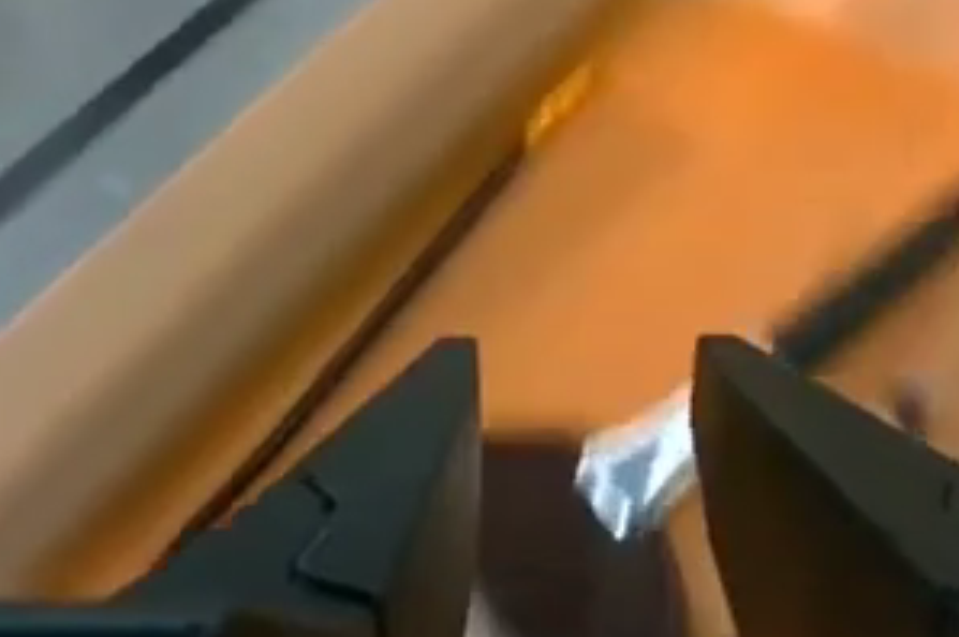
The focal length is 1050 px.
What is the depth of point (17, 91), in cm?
169.0
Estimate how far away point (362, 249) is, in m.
0.252
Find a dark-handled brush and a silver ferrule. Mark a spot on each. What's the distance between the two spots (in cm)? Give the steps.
Dark-handled brush: pixel (577, 619), depth ≈ 18.5 cm
Silver ferrule: pixel (635, 471), depth ≈ 20.2 cm
Gap in the image plane ≈ 2.5 cm
Depth gap = 20.2 − 18.5 = 1.7 cm
Total distance = √(gap in the image plane² + depth gap²) = √(2.5² + 1.7²) = 3.0 cm
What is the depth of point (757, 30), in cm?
28.9
